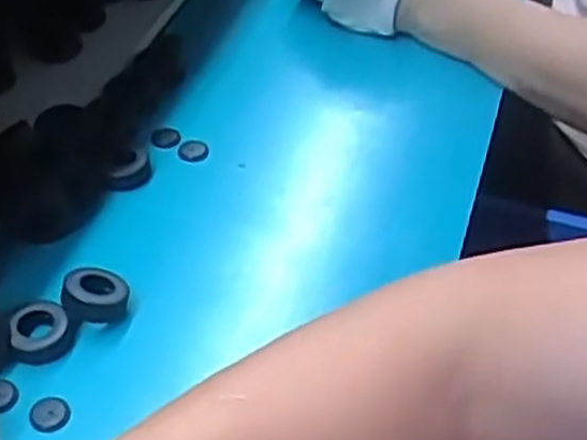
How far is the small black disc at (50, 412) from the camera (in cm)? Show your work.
Endpoints: (29, 414), (70, 414)
True span ≈ 2.2 cm
Apparent span = 70 - 29 = 41 px
Focal length ≈ 830 px
Distance from the camera = focal length * true span / apparent span = 830 * 2.2 / 41 = 44.5 cm
